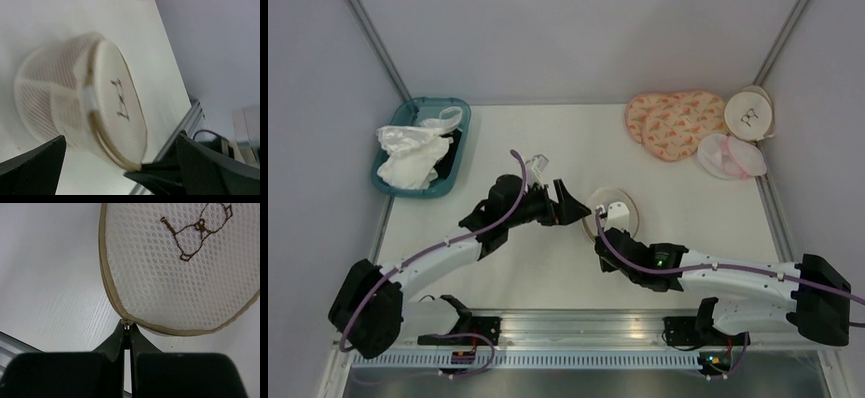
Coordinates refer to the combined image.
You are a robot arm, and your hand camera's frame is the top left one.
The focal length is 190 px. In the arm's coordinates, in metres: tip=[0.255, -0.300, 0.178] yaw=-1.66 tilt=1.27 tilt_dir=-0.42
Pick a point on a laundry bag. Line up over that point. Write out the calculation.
Laundry bag: pixel (80, 99)
Spot straight below the gripper: (34, 149)
Offset right in the image ≈ -0.008 m (as if seen from straight overhead; perspective puts the point's pixel right of the landing spot)
Offset up in the image ≈ 0.042 m
Image right, in the arm's axes = (cos(yaw), sin(yaw)) = (cos(-1.66), sin(-1.66)) = (-0.089, -0.996)
Image up, in the arm's axes = (-sin(yaw), cos(yaw)) = (0.996, -0.089)
Move = offset right × image right + offset up × image up = -0.008 × (-0.089, -0.996) + 0.042 × (0.996, -0.089) = (0.043, 0.004) m
New position = tip + move = (0.255, -0.300) + (0.043, 0.004) = (0.298, -0.296) m
Length of the move = √(0.043² + 0.004²) = 0.043 m
Lined up before moving (within 0.02 m)? 0.043 ≥ 0.02, so no
